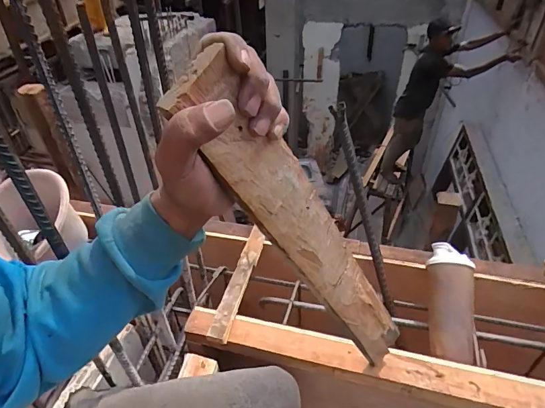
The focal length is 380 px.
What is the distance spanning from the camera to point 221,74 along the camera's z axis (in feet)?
0.806

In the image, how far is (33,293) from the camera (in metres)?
0.334

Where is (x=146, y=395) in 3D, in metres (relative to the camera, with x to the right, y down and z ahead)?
(-0.175, 0.267, 0.516)

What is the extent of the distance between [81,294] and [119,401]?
0.890ft

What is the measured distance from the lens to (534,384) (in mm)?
624

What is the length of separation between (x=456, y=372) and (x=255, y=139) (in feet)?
1.874

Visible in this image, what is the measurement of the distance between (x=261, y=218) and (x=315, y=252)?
92 millimetres

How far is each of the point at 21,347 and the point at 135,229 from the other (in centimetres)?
14.8

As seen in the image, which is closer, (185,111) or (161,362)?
(185,111)

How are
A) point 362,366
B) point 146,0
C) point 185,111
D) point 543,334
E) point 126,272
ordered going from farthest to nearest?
point 543,334 → point 362,366 → point 146,0 → point 126,272 → point 185,111

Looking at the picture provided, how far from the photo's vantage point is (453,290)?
73.4cm

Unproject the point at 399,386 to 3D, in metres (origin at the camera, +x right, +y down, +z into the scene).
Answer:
(0.203, 0.295, 0.630)

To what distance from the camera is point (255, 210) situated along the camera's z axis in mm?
301

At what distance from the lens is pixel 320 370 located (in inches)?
25.86

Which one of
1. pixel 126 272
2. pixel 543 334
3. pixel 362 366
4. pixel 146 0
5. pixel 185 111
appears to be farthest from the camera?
pixel 543 334

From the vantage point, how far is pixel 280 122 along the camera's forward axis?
280 millimetres

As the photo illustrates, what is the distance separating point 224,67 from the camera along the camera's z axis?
0.809 ft

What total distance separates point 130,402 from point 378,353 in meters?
0.374

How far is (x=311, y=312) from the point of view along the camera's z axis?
2.638 ft

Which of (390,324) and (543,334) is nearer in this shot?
(390,324)

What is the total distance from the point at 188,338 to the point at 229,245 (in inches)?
9.94

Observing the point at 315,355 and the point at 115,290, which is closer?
the point at 115,290

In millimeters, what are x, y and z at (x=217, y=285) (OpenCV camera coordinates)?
(-133, 195, 898)
